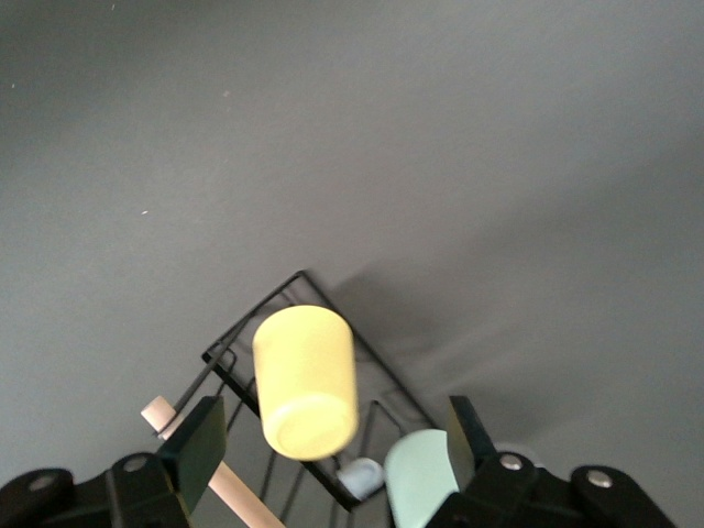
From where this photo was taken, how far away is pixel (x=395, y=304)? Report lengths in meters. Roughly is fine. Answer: 0.40 m.
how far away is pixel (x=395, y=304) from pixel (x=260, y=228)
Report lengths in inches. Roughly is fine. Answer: 6 in.
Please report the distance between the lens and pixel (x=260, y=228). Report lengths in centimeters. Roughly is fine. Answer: 38 cm.
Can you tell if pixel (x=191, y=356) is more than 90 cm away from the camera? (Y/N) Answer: N.
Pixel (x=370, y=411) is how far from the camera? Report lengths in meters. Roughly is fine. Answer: 0.42 m.
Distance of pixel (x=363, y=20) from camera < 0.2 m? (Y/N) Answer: N.
